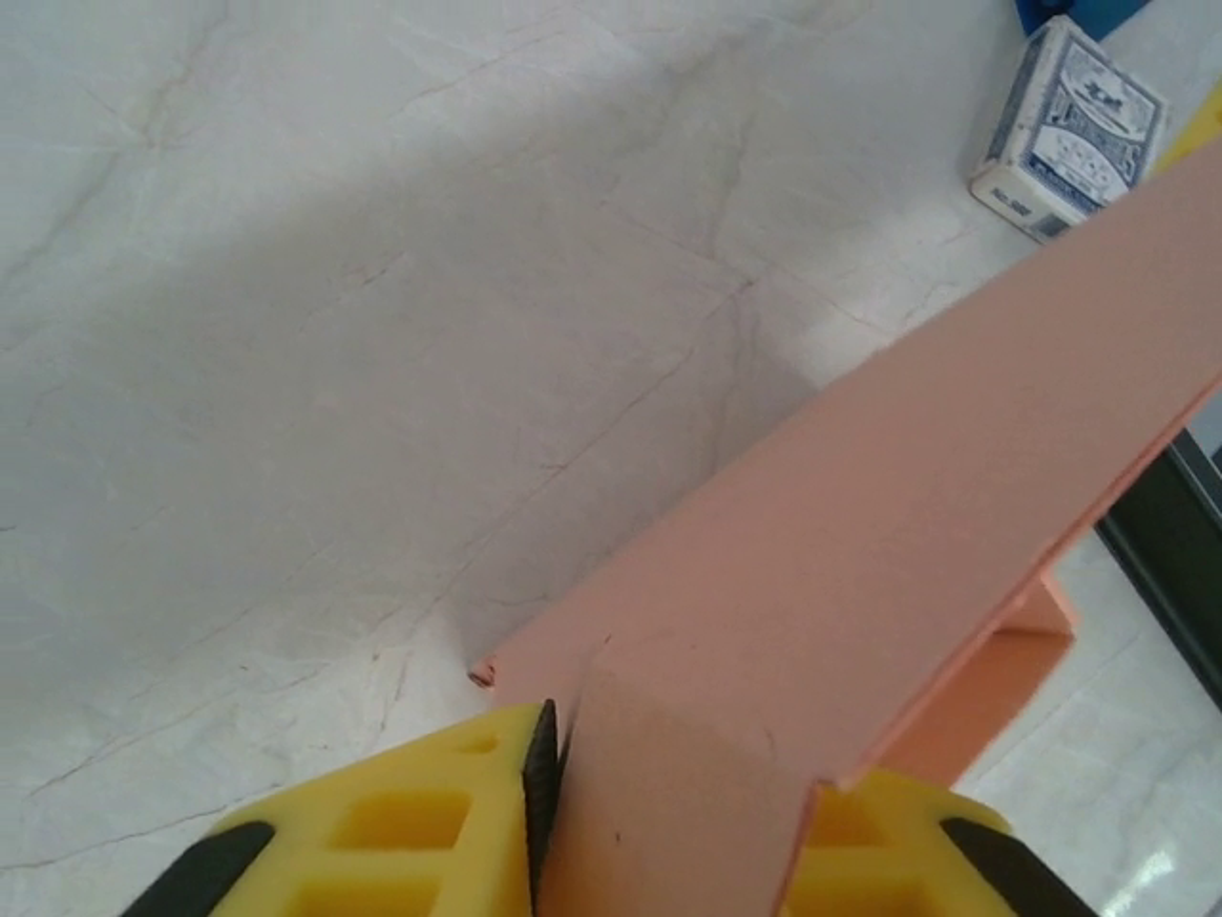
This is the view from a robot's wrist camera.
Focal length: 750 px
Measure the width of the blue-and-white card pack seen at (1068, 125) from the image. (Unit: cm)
6.6
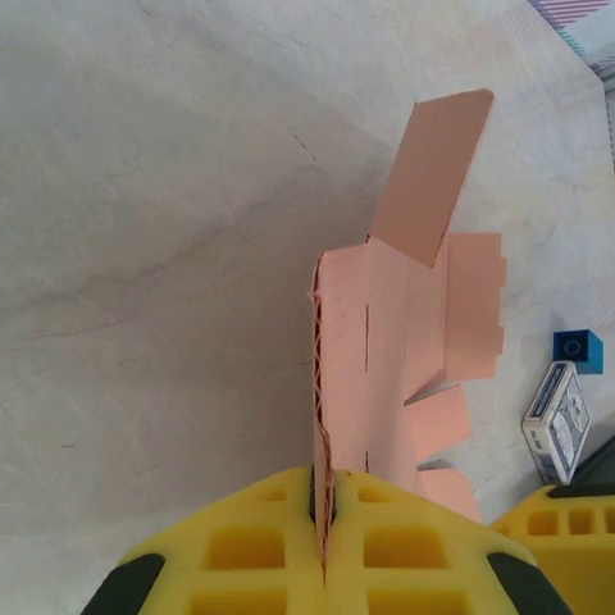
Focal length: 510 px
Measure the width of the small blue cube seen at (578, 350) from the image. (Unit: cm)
4.5
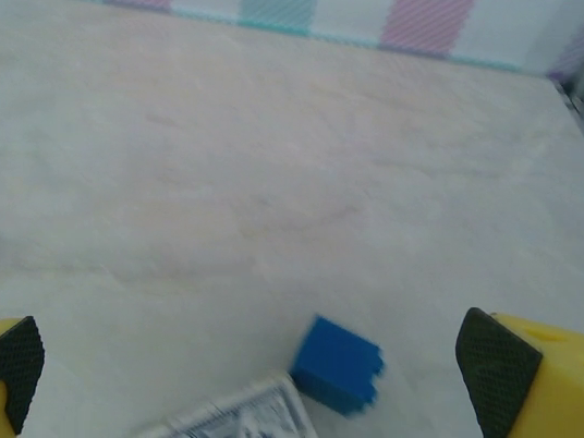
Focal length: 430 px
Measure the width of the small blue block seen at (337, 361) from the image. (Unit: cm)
4.1
